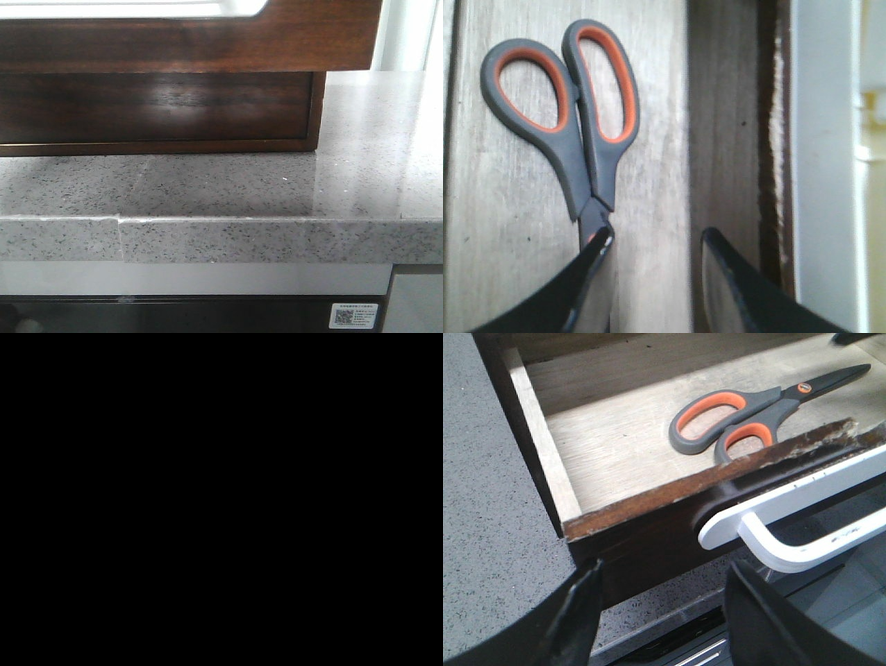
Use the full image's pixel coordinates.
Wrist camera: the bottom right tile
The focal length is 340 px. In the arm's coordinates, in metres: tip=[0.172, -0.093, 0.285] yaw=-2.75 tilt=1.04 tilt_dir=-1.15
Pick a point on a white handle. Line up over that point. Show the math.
White handle: pixel (789, 521)
Spot straight below the gripper: (664, 642)
Offset right in the picture ≈ 0.068 m
Offset up in the picture ≈ 0.057 m
Picture right, in the arm's axes = (cos(yaw), sin(yaw)) = (cos(-2.75), sin(-2.75)) = (-0.924, -0.382)
Picture up, in the arm's axes = (-sin(yaw), cos(yaw)) = (0.382, -0.924)
Move = offset right · picture right + offset up · picture up = 0.068 · (-0.924, -0.382) + 0.057 · (0.382, -0.924) = (-0.041, -0.079) m
Goal = tip + move = (0.172, -0.093) + (-0.041, -0.079) = (0.131, -0.172) m
Distance to move = √((-0.041)² + (-0.079)²) = 0.089 m
Already lined up (within 0.02 m)? 0.089 ≥ 0.02, so no
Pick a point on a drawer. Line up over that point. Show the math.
Drawer: pixel (651, 521)
Spot straight below the gripper: (664, 642)
Offset right in the picture ≈ -0.005 m
Offset up in the picture ≈ 0.026 m
Picture right, in the arm's axes = (cos(yaw), sin(yaw)) = (cos(-2.75), sin(-2.75)) = (-0.924, -0.382)
Picture up, in the arm's axes = (-sin(yaw), cos(yaw)) = (0.382, -0.924)
Move = offset right · picture right + offset up · picture up = -0.005 · (-0.924, -0.382) + 0.026 · (0.382, -0.924) = (0.015, -0.022) m
Goal = tip + move = (0.172, -0.093) + (0.015, -0.022) = (0.187, -0.115) m
Distance to move = √(0.015² + (-0.022)²) = 0.027 m
Already lined up (within 0.02 m)? 0.027 ≥ 0.02, so no
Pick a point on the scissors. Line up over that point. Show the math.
Scissors: pixel (754, 412)
Spot straight below the gripper: (664, 642)
Offset right in the picture ≈ 0.069 m
Offset up in the picture ≈ 0.166 m
Picture right, in the arm's axes = (cos(yaw), sin(yaw)) = (cos(-2.75), sin(-2.75)) = (-0.924, -0.382)
Picture up, in the arm's axes = (-sin(yaw), cos(yaw)) = (0.382, -0.924)
Move = offset right · picture right + offset up · picture up = 0.069 · (-0.924, -0.382) + 0.166 · (0.382, -0.924) = (0.000, -0.180) m
Goal = tip + move = (0.172, -0.093) + (0.000, -0.180) = (0.172, -0.273) m
Distance to move = √(0.000² + (-0.180)²) = 0.180 m
Already lined up (within 0.02 m)? 0.180 ≥ 0.02, so no
